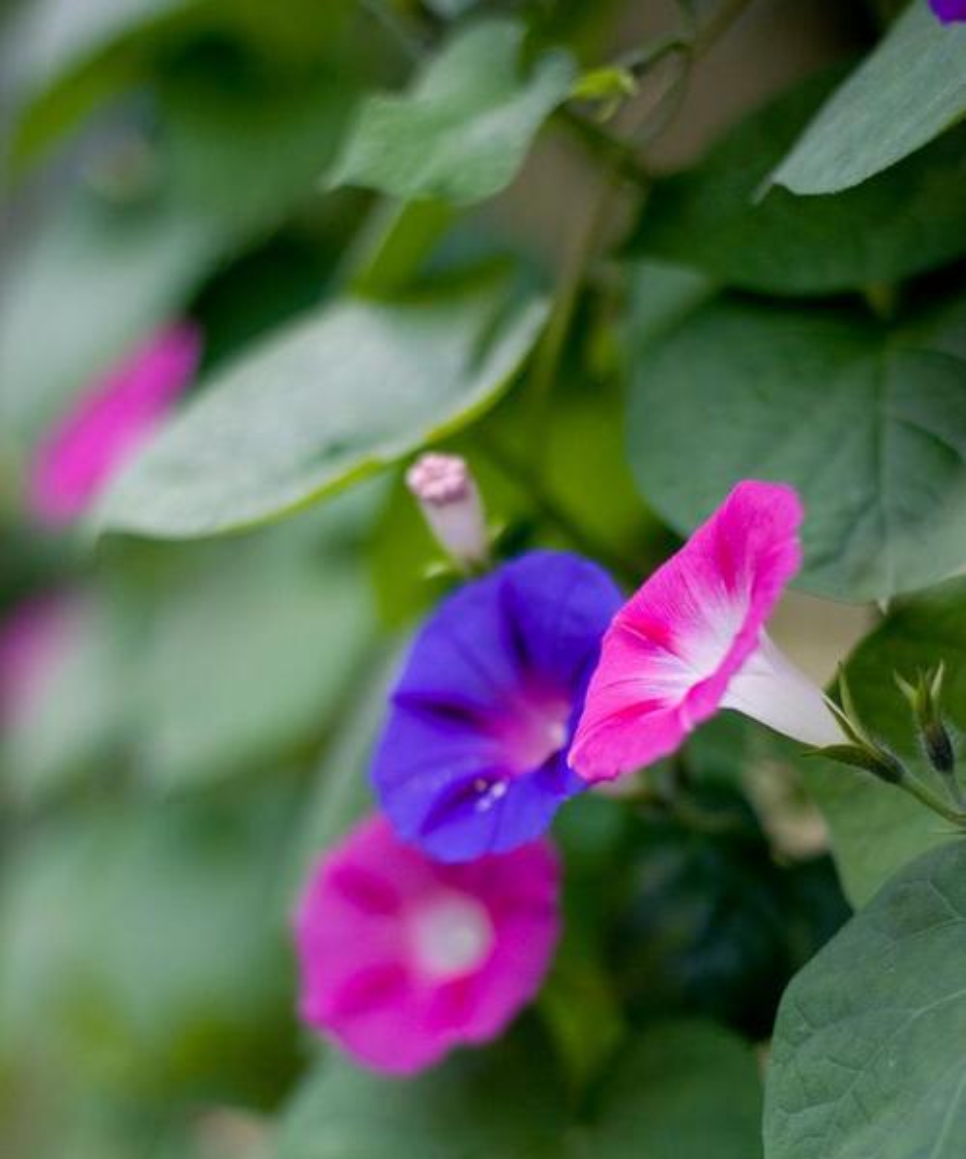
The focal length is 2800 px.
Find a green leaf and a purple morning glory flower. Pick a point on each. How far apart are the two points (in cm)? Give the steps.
Green leaf: at (321, 410), depth ≈ 55.0 cm
Purple morning glory flower: at (493, 706), depth ≈ 47.9 cm
Gap across the image ≈ 6.4 cm
Depth gap = 55.0 − 47.9 = 7.1 cm
Straight-line distance = √(gap across the image² + depth gap²) = √(6.4² + 7.1²) = 9.6 cm
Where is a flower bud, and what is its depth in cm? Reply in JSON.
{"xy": [451, 507], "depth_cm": 49.6}
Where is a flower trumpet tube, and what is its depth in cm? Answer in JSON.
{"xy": [702, 644], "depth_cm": 41.9}
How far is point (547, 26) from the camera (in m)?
0.547
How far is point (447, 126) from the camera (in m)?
0.499
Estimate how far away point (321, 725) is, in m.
0.727
